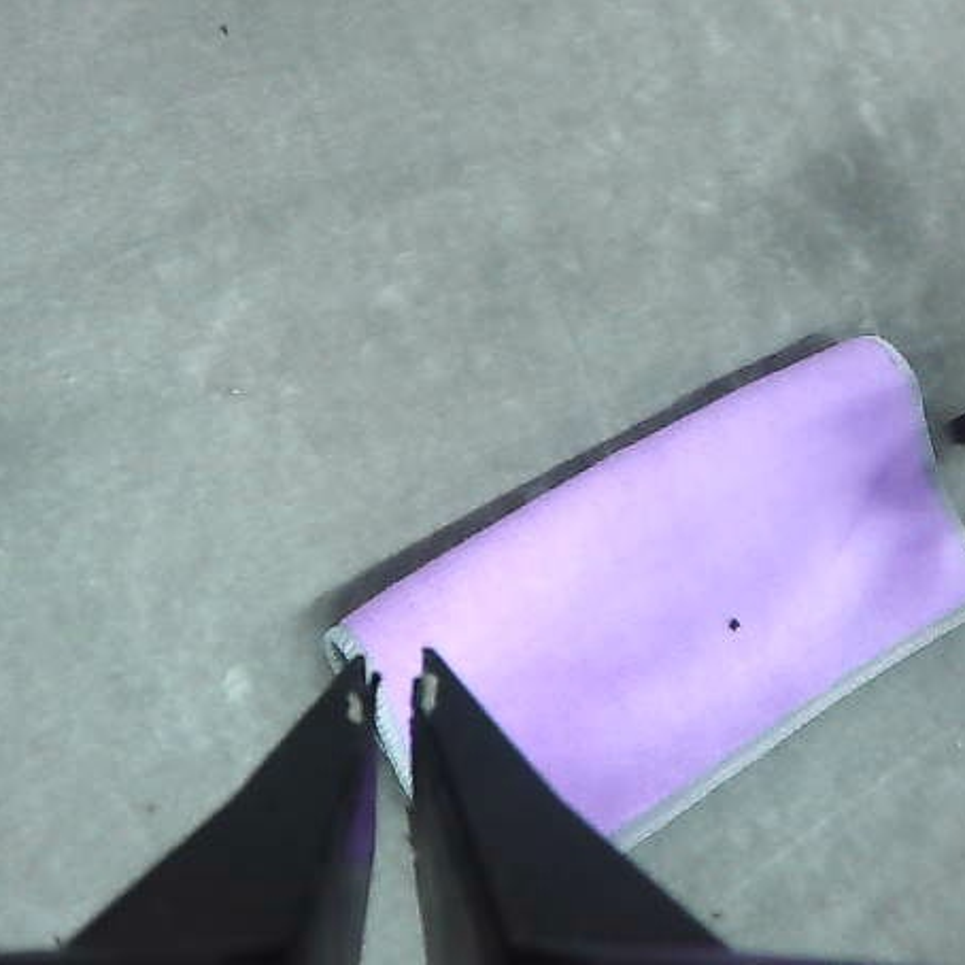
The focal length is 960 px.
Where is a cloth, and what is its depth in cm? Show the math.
Pixel: (659, 615)
Edge pixels: (591, 468), (762, 752)
Size in pixels = √((762 − 591)² + (752 − 468)²) = 332 px
Real size ≈ 12.4 cm
Distance from the camera = focal length × real size ÷ size in pixels = 960 × 12.4 ÷ 332 = 35.9 cm
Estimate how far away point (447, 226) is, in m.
0.361
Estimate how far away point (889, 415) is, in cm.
38.7
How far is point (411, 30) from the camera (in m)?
0.373
